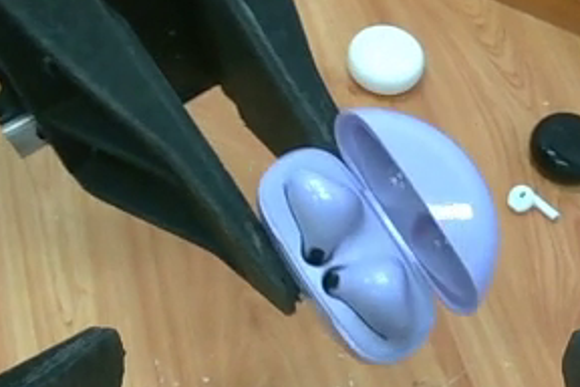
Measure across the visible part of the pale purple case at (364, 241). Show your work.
Actual size ≈ 4.2 cm
Opposite edges: (301, 285), (474, 166)
Size in pixels = √((474 - 301)² + (285 - 166)²) = 210 px
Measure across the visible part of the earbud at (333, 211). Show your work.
Actual size ≈ 1.3 cm
Opposite edges: (297, 222), (361, 203)
Size in pixels = √((361 - 297)² + (222 - 203)²) = 67 px
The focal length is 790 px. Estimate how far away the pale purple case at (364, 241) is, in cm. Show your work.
Distance from the camera = focal length × actual size / size in pixels = 790 × 4.2 / 210 = 15.8 cm
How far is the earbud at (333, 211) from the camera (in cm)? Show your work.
Distance from the camera = focal length × actual size / size in pixels = 790 × 1.3 / 67 = 15.3 cm
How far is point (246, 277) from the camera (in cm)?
18.1
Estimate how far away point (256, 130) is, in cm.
21.3
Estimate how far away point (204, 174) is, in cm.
16.8
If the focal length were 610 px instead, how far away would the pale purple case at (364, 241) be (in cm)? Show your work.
Distance from the camera = focal length × actual size / size in pixels = 610 × 4.2 / 210 = 12.2 cm
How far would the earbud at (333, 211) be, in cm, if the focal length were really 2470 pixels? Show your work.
Distance from the camera = focal length × actual size / size in pixels = 2470 × 1.3 / 67 = 47.9 cm
